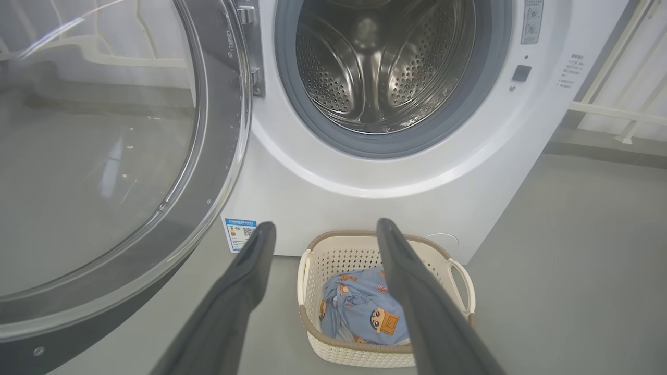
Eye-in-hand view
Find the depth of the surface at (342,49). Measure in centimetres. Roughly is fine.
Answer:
64 cm
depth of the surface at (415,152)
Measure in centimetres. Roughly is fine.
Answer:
46 cm
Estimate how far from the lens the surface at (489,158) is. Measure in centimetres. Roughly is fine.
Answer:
44 cm
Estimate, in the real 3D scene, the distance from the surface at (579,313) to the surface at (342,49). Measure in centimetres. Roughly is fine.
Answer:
83 cm
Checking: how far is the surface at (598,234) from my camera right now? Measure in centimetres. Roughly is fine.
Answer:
77 cm
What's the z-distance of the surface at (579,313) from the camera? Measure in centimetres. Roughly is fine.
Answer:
56 cm
